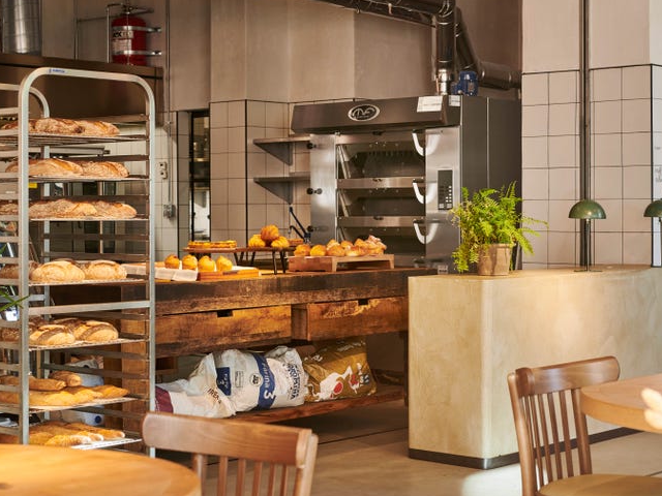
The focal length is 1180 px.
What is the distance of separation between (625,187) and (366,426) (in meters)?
2.18

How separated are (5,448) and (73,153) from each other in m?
3.08

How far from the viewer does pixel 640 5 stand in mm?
7169

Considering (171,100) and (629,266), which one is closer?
(629,266)

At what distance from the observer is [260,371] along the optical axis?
6.27 metres

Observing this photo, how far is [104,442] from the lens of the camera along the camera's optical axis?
5001 mm

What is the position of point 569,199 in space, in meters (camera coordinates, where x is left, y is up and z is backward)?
(-1.51, 0.31, -7.43)

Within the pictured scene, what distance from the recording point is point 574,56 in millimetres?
7413

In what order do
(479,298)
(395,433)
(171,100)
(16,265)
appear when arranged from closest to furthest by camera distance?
1. (16,265)
2. (479,298)
3. (395,433)
4. (171,100)

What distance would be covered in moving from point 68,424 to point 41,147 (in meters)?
1.25

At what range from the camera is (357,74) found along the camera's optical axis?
31.8ft

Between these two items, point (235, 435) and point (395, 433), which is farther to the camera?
point (395, 433)

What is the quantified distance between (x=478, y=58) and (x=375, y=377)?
135 inches

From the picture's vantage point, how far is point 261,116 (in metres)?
10.0

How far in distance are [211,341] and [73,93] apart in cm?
368

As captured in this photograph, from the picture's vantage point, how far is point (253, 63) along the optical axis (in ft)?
33.0

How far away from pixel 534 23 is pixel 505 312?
2439mm

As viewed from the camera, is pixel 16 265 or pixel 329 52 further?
pixel 329 52

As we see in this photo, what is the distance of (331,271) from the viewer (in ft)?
22.5

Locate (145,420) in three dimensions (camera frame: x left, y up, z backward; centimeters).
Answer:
(41, -38, -262)

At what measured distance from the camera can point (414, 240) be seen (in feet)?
29.0

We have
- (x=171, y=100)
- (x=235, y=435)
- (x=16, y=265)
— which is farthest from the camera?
(x=171, y=100)

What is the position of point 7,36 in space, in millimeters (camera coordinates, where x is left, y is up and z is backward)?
(2726, 1788, -10104)
